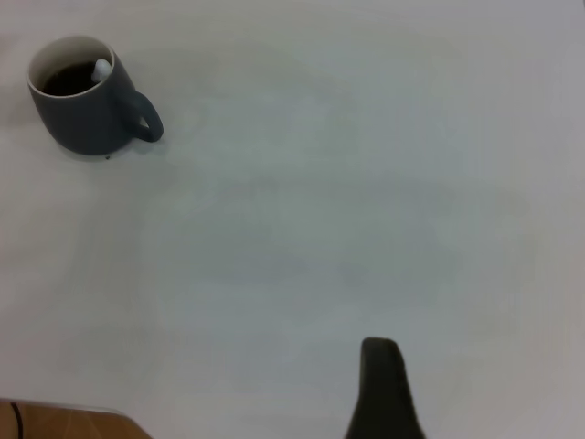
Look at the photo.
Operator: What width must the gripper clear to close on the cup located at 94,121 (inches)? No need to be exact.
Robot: 4 inches.
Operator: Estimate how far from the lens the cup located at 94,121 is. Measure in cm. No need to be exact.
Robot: 53 centimeters.
